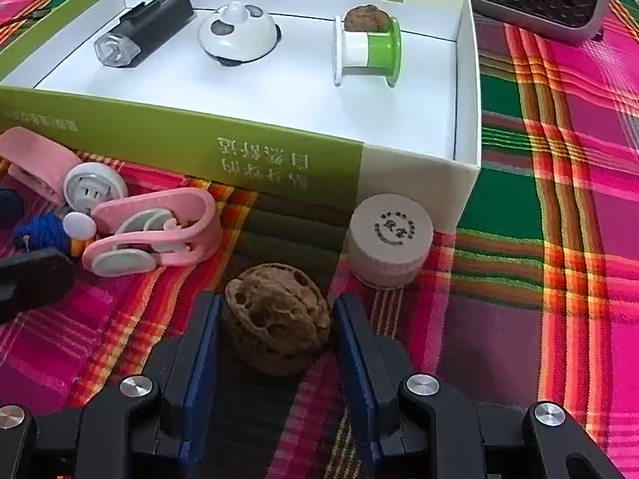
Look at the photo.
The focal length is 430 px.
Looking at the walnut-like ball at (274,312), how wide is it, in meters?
0.027 m

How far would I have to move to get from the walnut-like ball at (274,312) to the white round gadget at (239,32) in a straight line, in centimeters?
16.0 cm

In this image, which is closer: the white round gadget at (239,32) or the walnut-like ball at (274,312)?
The walnut-like ball

